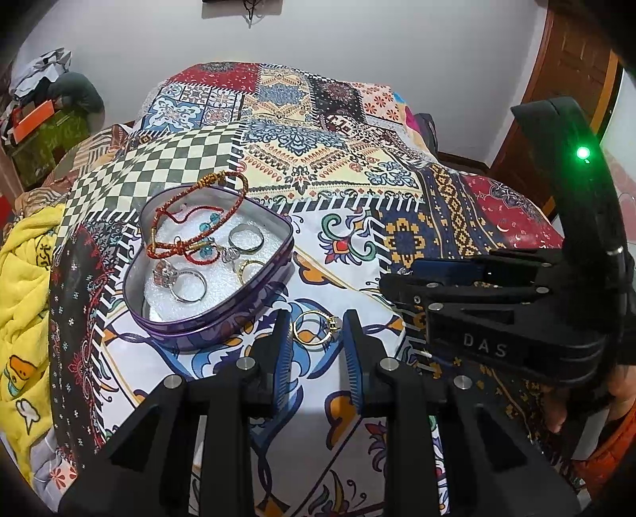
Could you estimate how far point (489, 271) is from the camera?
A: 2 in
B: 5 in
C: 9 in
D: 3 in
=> B
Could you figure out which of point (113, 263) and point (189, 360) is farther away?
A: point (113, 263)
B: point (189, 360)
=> A
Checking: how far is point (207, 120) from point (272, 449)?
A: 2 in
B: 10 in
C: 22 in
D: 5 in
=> C
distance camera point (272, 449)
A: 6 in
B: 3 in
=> B
